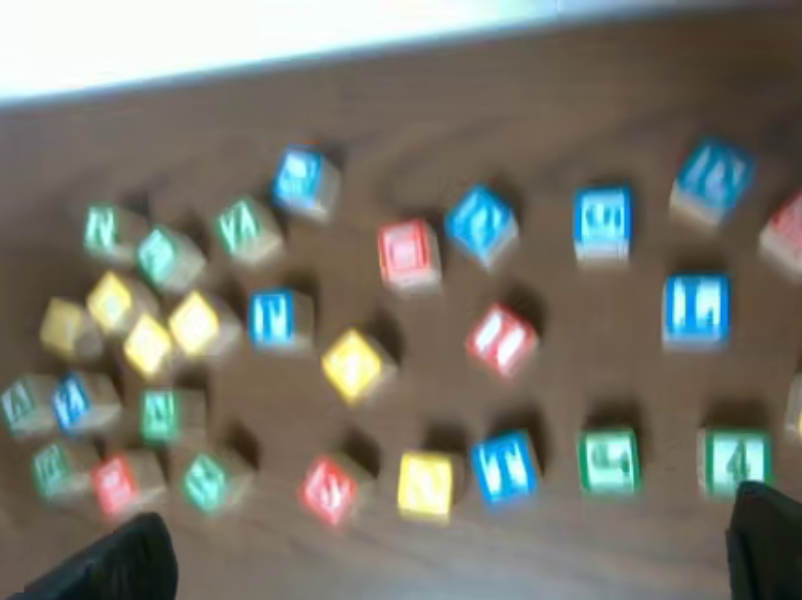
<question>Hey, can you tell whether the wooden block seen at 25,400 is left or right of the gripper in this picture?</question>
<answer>Left.</answer>
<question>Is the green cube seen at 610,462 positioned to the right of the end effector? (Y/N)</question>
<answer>Y.</answer>
